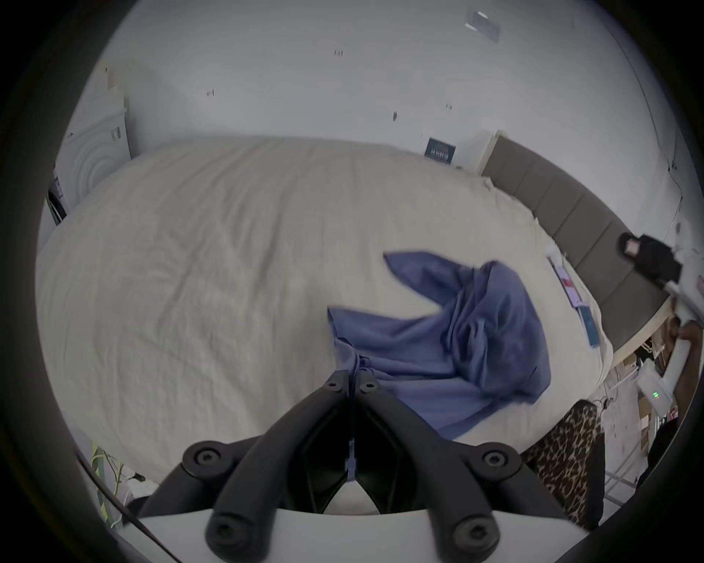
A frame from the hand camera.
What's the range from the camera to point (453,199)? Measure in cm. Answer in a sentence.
The estimated depth of point (453,199) from the camera is 54.8 cm.
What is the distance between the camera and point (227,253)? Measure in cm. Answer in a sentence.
Point (227,253) is at a depth of 26.4 cm.
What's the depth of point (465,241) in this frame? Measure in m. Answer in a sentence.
In this image, the depth of point (465,241) is roughly 0.408 m.
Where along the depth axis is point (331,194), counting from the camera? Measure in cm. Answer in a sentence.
In camera coordinates, point (331,194) has a depth of 41.5 cm.
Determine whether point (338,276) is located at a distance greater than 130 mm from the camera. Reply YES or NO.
YES
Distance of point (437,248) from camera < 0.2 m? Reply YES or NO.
NO
